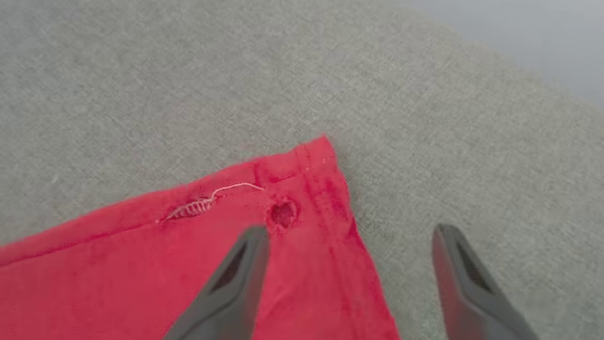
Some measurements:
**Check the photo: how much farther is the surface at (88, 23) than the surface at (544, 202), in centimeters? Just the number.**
6.8

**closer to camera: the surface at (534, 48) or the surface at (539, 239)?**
surface at (539, 239)

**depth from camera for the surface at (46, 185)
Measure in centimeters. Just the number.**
20.9

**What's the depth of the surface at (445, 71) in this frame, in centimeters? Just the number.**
22.7

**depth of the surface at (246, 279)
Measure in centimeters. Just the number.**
8.8

